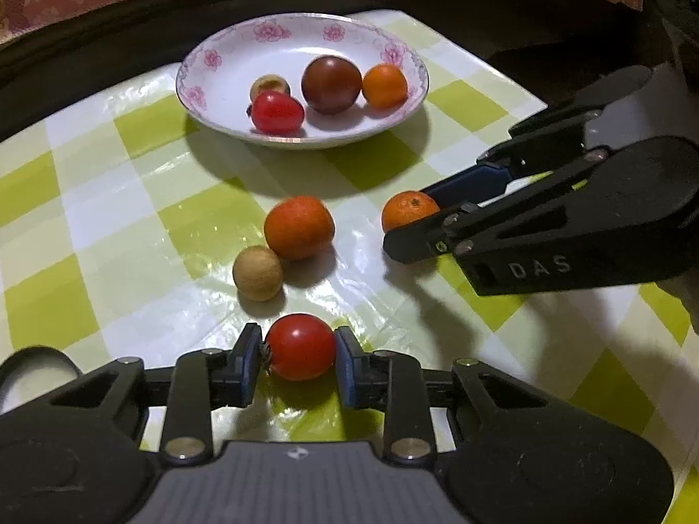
what's the camera-frame offset from the red tomato @ x=301, y=346 to the tan longan @ x=257, y=274 (left/right, up/down, forward/back)?
[A] 1.9 cm left, 2.4 cm up, 3.7 cm forward
[B] 1.9 cm left, 2.4 cm down, 3.7 cm forward
-> [A]
Given a 1 cm finger opening, is the tan longan @ x=257, y=274 too wide?
[A] Yes
[B] No
-> [A]
